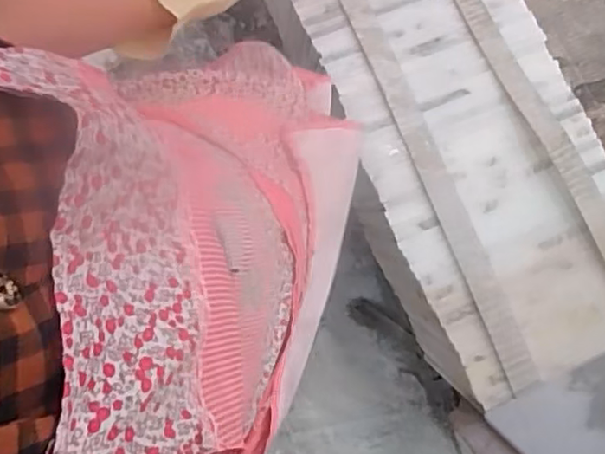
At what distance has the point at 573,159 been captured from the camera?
729 mm

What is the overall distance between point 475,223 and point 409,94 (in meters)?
0.191

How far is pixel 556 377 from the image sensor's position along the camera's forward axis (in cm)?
71.2

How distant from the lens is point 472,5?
0.792 meters

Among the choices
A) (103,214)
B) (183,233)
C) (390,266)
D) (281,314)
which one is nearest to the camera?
(103,214)

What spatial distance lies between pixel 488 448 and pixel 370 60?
1.576 ft

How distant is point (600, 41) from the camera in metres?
1.090

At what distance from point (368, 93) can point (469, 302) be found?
295mm

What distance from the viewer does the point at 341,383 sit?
1216 mm

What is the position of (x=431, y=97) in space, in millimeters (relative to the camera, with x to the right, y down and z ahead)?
(174, -174, 776)

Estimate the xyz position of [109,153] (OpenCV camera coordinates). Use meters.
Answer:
(-0.074, -0.030, 0.241)

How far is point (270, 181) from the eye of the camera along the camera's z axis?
0.486m

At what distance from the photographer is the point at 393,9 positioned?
2.615ft

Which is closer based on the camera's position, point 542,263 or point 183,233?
point 183,233

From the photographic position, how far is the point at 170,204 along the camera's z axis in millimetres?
283

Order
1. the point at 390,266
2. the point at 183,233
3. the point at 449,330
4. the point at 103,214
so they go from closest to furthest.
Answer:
the point at 103,214 → the point at 183,233 → the point at 449,330 → the point at 390,266

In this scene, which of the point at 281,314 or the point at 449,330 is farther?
the point at 449,330

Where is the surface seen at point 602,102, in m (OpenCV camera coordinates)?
(0.574, -0.235, 1.073)

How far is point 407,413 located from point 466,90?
675 mm

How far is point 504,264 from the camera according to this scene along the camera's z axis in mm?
738

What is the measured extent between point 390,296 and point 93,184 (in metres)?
1.037

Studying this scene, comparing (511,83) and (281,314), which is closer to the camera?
(281,314)

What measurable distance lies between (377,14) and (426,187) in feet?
0.836
